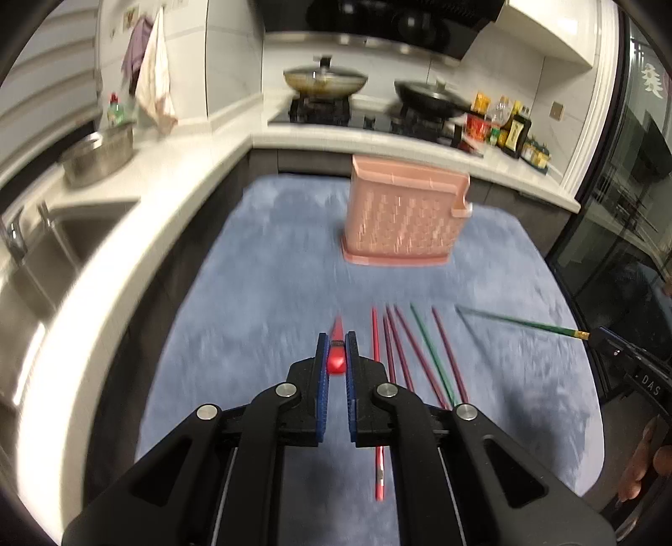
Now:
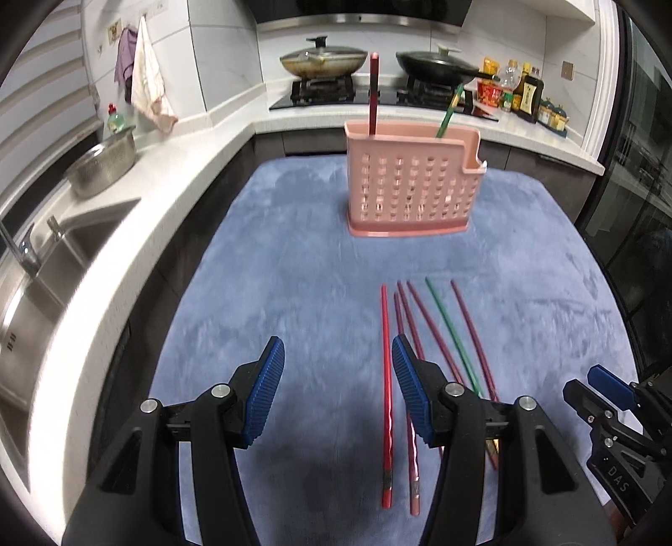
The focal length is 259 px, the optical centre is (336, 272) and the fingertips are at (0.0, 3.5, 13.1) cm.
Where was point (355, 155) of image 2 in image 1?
[360, 191]
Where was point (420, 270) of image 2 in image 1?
[406, 296]
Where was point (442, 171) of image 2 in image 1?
[434, 213]
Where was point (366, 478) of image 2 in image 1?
[361, 474]
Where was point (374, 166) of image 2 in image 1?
[376, 204]
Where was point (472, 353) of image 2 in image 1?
[449, 371]
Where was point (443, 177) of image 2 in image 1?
[433, 217]
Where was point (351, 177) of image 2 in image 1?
[352, 210]
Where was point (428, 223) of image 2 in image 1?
[415, 256]
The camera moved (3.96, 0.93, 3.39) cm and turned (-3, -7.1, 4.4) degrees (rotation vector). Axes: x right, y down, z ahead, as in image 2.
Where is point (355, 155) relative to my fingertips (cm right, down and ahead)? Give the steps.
In image 1: (360, 191)
Lens distortion: small
With the camera's turn undone = (360, 191) rotated by (3, 7.1, -4.4) degrees = (387, 171)
Shift in x = 387 - 355 = 32 px
Pixels from centre = 387 - 336 = 51 px
Depth = (focal length * move right - pixels from centre * move ahead) / shift = (259 * 3.96 - 51 * 3.39) / 32 = (1025.64 - 172.89) / 32 = 852.75 / 32 = 26.6 cm
Right of the camera: about 2.1 cm
Down from the camera: about -13.0 cm
Offset = (right, down, depth) - fingertips = (2.1, -13.0, 26.6) - (0.0, 3.5, 13.1) = (2.1, -16.5, 13.5) cm
Between the fingers? no
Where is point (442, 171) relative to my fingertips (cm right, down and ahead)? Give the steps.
In image 1: (434, 213)
Lens distortion: too large to triangulate
Estimated depth: about 28.0 cm
Right of the camera: about 13.0 cm
Down from the camera: about -12.3 cm
Offset = (right, down, depth) - fingertips = (13.0, -12.3, 28.0) - (0.0, 3.5, 13.1) = (13.0, -15.8, 14.9) cm
Between the fingers? no
